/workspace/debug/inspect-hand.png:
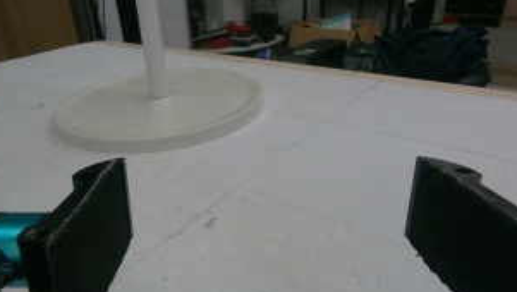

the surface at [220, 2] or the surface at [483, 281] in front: The surface at [483, 281]
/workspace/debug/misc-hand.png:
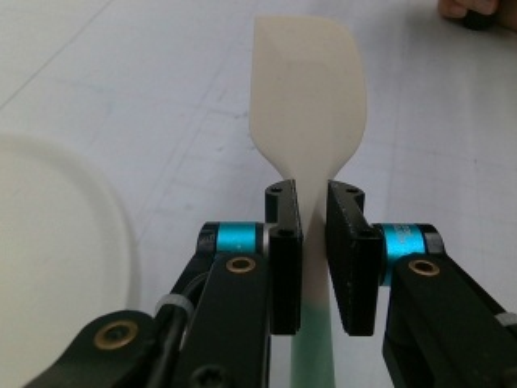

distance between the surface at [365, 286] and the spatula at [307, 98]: 0.08m
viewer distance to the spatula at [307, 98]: 0.13m
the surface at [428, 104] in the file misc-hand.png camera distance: 0.23m
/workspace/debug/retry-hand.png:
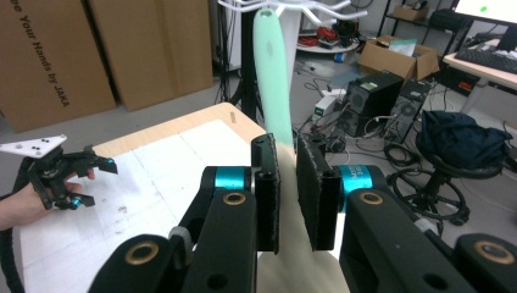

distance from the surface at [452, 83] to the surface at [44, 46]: 3.35m
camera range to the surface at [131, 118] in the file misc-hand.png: 0.23m
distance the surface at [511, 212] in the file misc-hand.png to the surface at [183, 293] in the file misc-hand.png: 0.19m
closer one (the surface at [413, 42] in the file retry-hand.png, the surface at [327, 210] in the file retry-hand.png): The surface at [327, 210] in the file retry-hand.png
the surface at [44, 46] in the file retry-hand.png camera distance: 1.55m
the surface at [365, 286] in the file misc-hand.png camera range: 0.07m
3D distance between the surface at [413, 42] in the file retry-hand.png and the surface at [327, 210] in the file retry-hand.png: 3.09m
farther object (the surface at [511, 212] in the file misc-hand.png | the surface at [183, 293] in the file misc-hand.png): The surface at [511, 212] in the file misc-hand.png
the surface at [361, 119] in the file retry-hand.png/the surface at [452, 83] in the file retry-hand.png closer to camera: The surface at [361, 119] in the file retry-hand.png
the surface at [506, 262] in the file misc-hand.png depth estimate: 0.17m
